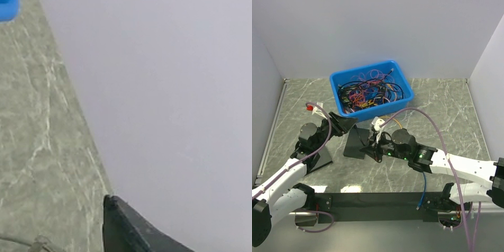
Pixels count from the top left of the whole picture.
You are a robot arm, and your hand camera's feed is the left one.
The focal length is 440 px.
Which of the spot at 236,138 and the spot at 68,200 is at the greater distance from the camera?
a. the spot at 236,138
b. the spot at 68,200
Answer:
a
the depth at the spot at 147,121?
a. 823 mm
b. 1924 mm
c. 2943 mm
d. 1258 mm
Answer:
a
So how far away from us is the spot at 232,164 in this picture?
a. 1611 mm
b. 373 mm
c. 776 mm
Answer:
c
